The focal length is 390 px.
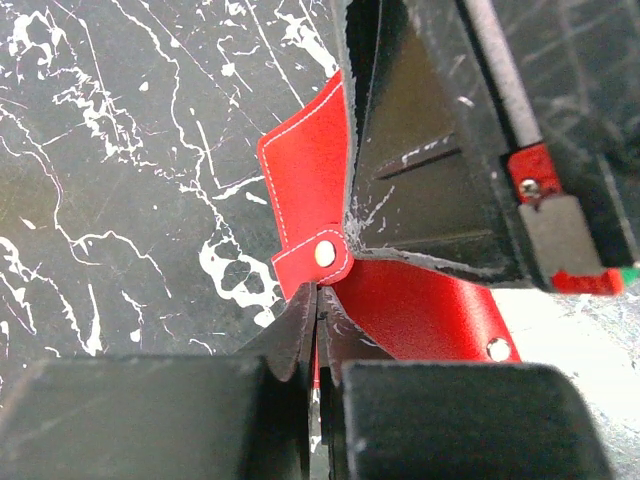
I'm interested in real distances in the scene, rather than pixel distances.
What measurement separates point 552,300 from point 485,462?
0.129 meters

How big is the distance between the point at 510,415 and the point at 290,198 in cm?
13.1

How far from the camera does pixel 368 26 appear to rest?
7.9cm

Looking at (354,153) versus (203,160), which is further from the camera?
(203,160)

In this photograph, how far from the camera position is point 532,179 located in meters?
0.046

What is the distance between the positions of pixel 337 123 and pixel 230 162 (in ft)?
0.230

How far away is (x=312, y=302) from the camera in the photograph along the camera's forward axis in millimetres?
122

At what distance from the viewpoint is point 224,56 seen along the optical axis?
186 mm

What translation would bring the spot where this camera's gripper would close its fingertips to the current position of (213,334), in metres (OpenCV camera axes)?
(-0.047, 0.022, 0.028)

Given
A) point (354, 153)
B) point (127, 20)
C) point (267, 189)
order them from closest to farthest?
point (354, 153), point (267, 189), point (127, 20)

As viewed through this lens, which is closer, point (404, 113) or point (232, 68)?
point (404, 113)

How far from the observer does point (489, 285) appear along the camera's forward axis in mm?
64

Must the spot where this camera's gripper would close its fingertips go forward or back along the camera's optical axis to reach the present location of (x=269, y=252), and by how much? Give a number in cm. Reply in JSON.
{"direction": "forward", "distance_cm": 2.3}

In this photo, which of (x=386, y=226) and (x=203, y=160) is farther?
(x=203, y=160)

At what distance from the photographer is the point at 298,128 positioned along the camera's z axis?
14.3 cm

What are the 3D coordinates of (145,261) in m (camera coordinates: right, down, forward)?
(-0.087, 0.009, 0.191)

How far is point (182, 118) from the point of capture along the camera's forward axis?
0.190 metres

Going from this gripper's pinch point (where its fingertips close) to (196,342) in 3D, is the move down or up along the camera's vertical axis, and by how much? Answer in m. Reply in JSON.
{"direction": "down", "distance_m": 0.026}

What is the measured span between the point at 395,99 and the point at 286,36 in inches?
4.56

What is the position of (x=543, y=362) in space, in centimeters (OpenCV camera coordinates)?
(7.9, 4.2, 13.8)

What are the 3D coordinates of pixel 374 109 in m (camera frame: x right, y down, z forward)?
(0.013, -0.032, 0.093)

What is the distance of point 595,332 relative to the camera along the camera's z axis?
0.134 metres

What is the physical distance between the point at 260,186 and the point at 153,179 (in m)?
0.059

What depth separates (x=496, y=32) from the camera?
0.143 feet

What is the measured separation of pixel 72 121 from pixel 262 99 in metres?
0.115

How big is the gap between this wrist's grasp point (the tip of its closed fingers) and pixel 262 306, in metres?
0.033

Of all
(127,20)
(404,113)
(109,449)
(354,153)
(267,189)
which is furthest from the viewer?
(127,20)
